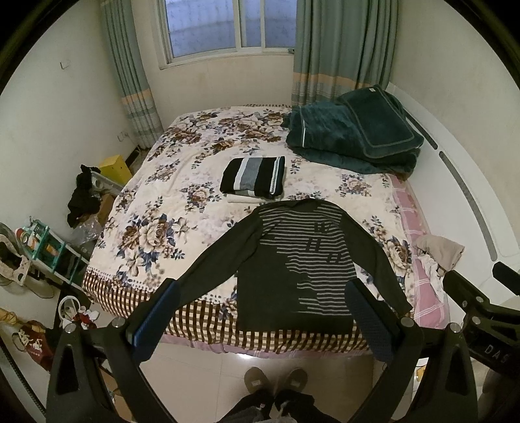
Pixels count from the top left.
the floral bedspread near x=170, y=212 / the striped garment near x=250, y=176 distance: 424mm.
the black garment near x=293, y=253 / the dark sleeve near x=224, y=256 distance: 271mm.
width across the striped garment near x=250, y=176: 283mm.
